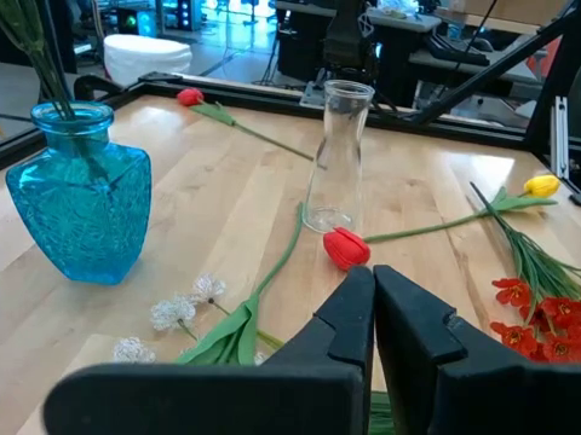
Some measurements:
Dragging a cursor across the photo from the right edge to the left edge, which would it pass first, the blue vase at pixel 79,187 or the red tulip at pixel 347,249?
The red tulip.
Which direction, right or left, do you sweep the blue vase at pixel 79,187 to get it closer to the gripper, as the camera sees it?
Right.
